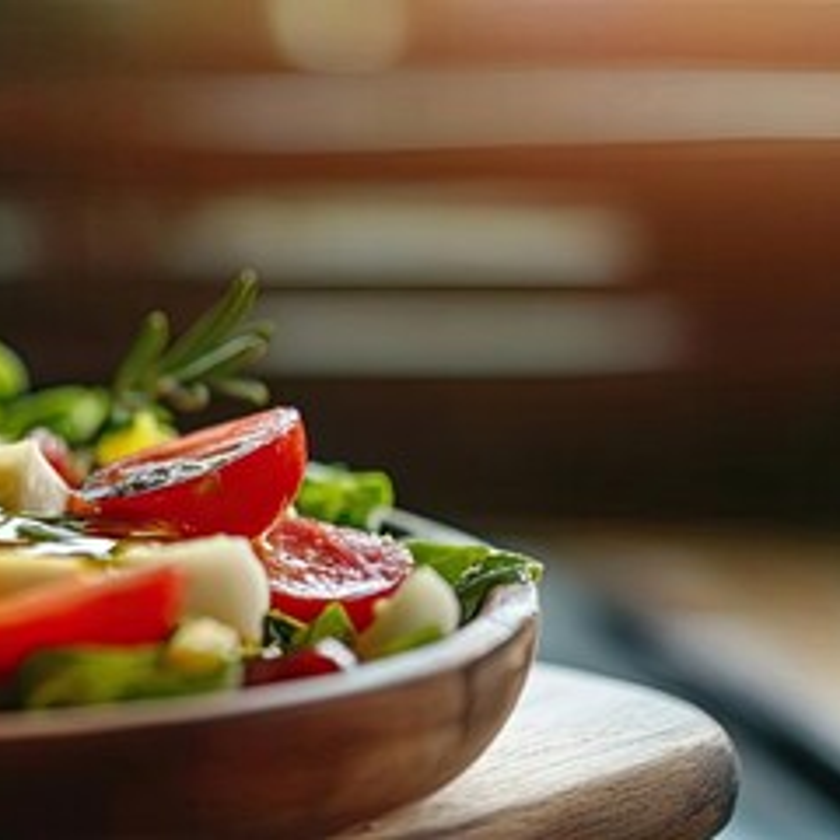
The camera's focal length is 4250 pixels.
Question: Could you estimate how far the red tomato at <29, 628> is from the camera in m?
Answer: about 0.602 m

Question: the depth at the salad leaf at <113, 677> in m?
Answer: about 0.595 m

